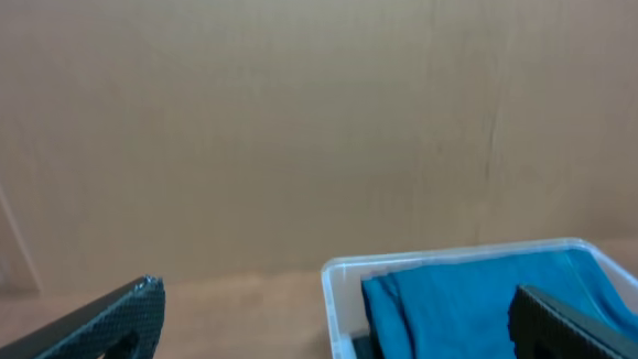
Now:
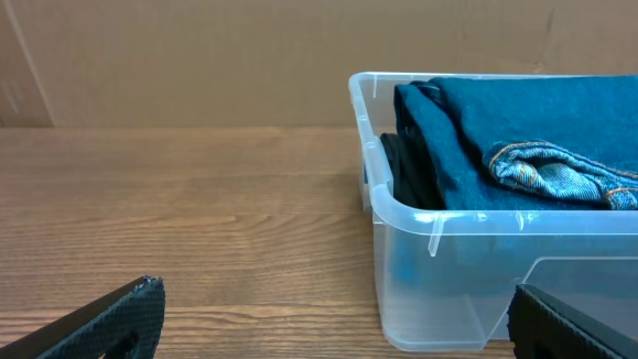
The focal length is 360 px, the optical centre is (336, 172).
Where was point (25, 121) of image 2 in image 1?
[11, 291]
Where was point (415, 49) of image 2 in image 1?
[376, 200]
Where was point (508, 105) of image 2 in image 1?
[452, 298]
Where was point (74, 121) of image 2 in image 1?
[61, 286]
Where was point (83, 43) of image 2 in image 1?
[73, 221]
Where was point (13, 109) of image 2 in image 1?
[0, 282]
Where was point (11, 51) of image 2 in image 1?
[3, 233]
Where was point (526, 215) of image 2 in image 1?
out of view
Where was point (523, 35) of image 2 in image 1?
[466, 181]
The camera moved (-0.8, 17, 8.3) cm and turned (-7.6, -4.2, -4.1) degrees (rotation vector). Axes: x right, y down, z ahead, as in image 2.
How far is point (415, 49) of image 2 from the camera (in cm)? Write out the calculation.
Same point in image 1: (376, 200)
Lens distortion: small
Without the rotation = (376, 200) rotated by (7.6, 4.2, 4.1) degrees = (402, 156)
Parallax in y = 156 - 49 = 107 px
Pixels from centre = 156 - 172 = -16 px
Depth = (focal length · move down - pixels from centre · move ahead) / parallax = (360 · 17 - (-16) · 8.3) / 107 = (6120 - (-132.8)) / 107 = 6252.8 / 107 = 58.4 cm
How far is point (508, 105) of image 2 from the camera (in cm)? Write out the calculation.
Same point in image 1: (452, 298)
Lens distortion: small
Without the rotation = (452, 298) rotated by (7.6, 4.2, 4.1) degrees = (469, 258)
Parallax in y = 258 - 105 = 153 px
Pixels from centre = 258 - 172 = 86 px
Depth = (focal length · move down - pixels from centre · move ahead) / parallax = (360 · 17 - 86 · 8.3) / 153 = (6120 - 713.8) / 153 = 5406.2 / 153 = 35.3 cm
